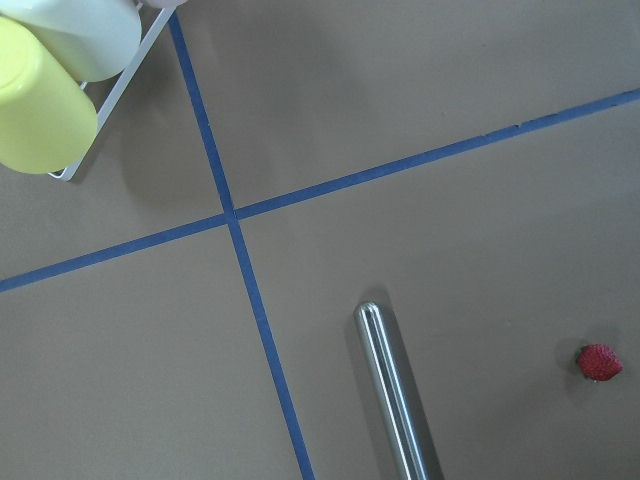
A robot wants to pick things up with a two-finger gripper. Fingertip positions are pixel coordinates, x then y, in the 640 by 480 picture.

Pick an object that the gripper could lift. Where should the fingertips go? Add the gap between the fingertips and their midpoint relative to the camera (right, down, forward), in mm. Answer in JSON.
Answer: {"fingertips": [[580, 388], [599, 331]], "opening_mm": 51, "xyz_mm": [230, 100, 396]}

